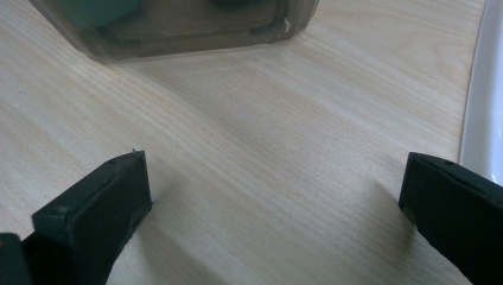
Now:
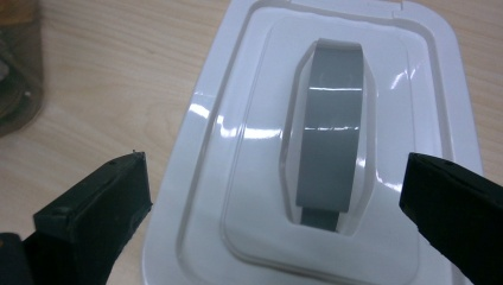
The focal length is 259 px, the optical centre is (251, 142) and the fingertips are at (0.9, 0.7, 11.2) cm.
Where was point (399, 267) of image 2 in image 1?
out of view
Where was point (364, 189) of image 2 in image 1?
out of view
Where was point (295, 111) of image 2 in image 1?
out of view
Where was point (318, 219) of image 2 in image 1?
out of view
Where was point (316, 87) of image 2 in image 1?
out of view
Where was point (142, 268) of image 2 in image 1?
out of view
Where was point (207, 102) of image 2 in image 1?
out of view
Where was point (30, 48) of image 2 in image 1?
out of view
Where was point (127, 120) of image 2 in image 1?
[410, 54]
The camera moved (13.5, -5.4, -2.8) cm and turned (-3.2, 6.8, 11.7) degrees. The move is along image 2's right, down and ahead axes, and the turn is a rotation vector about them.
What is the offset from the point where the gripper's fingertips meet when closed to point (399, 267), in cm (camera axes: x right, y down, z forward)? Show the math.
In image 1: out of view, so can't triangulate
Estimated depth ≈ 13.0 cm
Right of the camera = (x − centre x) × depth / focal length = (399 − 251) × 13.0 / 259 = 7.4 cm
Down from the camera = (y − centre y) × depth / focal length = (267 − 142) × 13.0 / 259 = 6.3 cm
Offset = (right, down, depth) − fingertips = (7.4, 6.3, 13.0) − (0.9, 0.7, 11.2) = (6.5, 5.6, 1.8) cm
Is that point where the fingertips would close? no
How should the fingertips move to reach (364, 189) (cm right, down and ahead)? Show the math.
In image 1: out of view, so can't triangulate
Estimated depth ≈ 15.0 cm
Right of the camera = (x − centre x) × depth / focal length = (364 − 251) × 15.0 / 259 = 6.5 cm
Down from the camera = (y − centre y) × depth / focal length = (189 − 142) × 15.0 / 259 = 2.7 cm
Offset = (right, down, depth) − fingertips = (6.5, 2.7, 15.0) − (0.9, 0.7, 11.2) = (5.6, 2.0, 3.8) cm
Is that point where the fingertips would close? no
